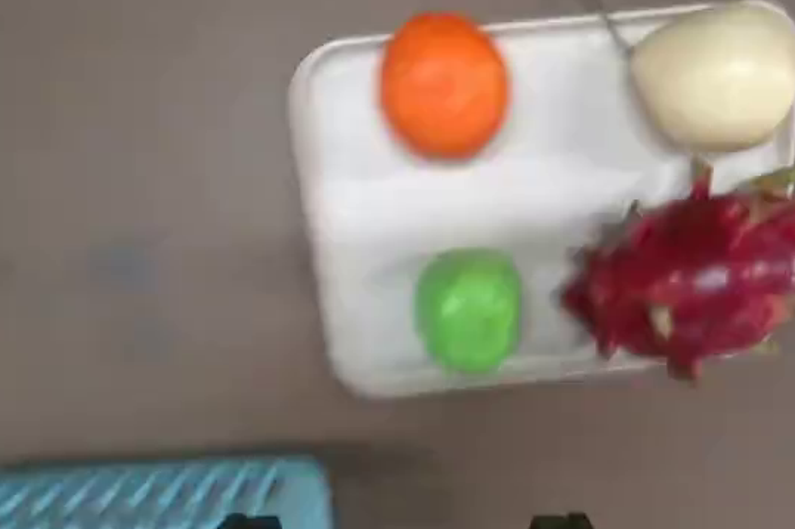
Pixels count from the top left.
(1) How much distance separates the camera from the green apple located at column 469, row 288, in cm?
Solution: 31.5 cm
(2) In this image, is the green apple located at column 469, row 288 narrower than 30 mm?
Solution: Nope
